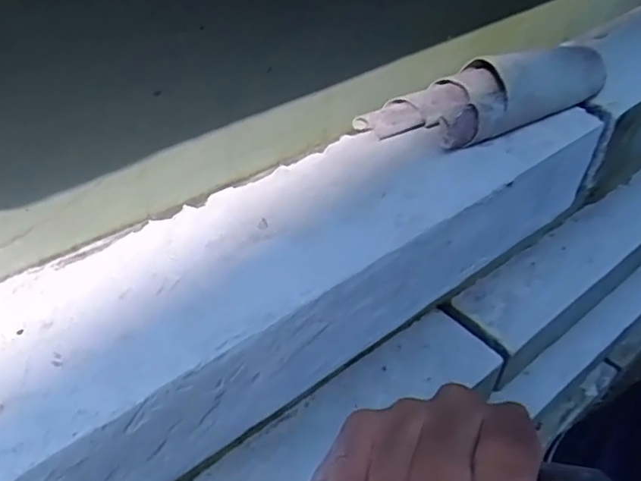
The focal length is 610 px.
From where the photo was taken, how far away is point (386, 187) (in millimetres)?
347

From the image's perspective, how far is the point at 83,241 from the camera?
299 millimetres

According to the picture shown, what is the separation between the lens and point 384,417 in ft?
0.773

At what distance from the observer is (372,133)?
1.229 ft

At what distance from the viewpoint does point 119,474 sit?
0.260 m

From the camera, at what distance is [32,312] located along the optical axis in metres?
0.270

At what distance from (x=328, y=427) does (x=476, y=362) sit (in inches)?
6.41

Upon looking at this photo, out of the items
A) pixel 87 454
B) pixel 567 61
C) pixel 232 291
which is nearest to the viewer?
pixel 87 454

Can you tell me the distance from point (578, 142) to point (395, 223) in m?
0.152

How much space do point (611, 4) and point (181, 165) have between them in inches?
15.31

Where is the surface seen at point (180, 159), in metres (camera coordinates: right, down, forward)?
(-0.071, -0.041, 0.310)

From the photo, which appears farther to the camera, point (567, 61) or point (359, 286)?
point (567, 61)

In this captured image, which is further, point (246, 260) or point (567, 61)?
point (567, 61)

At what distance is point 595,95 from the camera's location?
0.411 metres

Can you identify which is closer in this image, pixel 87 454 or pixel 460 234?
pixel 87 454

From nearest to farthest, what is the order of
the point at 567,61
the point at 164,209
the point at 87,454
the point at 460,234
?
the point at 87,454 < the point at 164,209 < the point at 460,234 < the point at 567,61

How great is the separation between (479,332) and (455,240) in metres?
0.295

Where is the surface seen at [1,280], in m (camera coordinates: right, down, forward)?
(-0.147, 0.018, 0.279)

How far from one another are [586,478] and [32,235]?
0.247 meters

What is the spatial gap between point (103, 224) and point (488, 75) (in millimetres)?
250

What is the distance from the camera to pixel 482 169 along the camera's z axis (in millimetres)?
364

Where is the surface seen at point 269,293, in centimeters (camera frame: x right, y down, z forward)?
(-2.4, 2.5, 28.2)

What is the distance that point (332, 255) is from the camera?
0.305m
